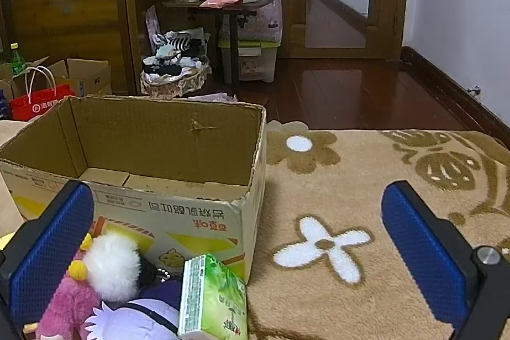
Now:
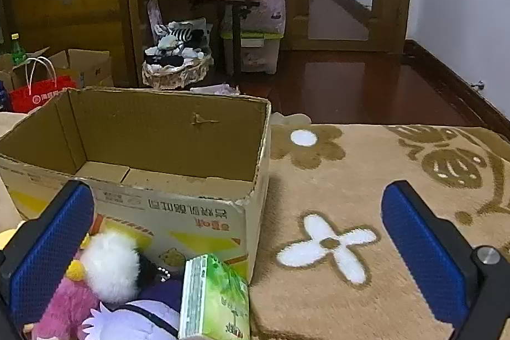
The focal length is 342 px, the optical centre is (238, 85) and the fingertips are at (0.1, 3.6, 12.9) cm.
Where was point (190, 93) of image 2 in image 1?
[189, 101]
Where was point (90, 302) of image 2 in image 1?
[93, 301]
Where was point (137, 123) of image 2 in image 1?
[138, 131]
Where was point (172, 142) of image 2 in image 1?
[171, 149]
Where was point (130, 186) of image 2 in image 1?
[131, 188]
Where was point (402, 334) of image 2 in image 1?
[397, 332]
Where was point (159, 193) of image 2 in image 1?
[159, 196]
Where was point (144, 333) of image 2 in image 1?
[145, 329]
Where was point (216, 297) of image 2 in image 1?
[214, 295]
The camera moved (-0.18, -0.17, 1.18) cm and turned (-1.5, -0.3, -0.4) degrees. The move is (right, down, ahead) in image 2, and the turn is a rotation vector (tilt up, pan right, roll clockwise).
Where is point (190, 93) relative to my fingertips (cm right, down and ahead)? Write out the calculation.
Match in image 1: (189, 101)
Lens distortion: small
Corrected for the turn = (189, 101) rotated by (1.5, 0.3, 0.4) degrees = (191, 92)
Parallax in x = 191 − 190 = 1 px, too small to triangulate
Estimated depth ≈ 34.5 cm
Right of the camera = (x − centre x) × depth ÷ focal length = (190 − 238) × 34.5 ÷ 342 = -4.8 cm
Down from the camera = (y − centre y) × depth ÷ focal length = (93 − 85) × 34.5 ÷ 342 = 0.8 cm
From the fingertips = (right, down, depth) − fingertips = (-4.8, 0.8, 34.5) − (0.1, 3.6, 12.9) = (-4.9, -2.8, 21.6) cm
Between the fingers? no
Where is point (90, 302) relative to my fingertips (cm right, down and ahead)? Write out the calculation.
Match in image 1: (93, 301)
Lens distortion: noticeable, but triangulation still works here
Corrected for the turn = (93, 301) rotated by (1.5, 0.3, 0.4) degrees = (96, 287)
Parallax in y = 287 − 302 = -15 px
Pixels from centre = 287 − 85 = 202 px
Depth = (focal length × move down − pixels from centre × move ahead) ÷ parallax = (342 × (-0.17) − 202 × 1.18) ÷ (-15) = (-58.14 − 238.36) ÷ (-15) = -296.5 ÷ (-15) = 19.8 cm
Right of the camera ≈ -11.0 cm
Down from the camera ≈ 16.1 cm
From the fingertips = (right, down, depth) − fingertips = (-11.0, 16.1, 19.8) − (0.1, 3.6, 12.9) = (-11.1, 12.5, 6.9) cm
Between the fingers? no
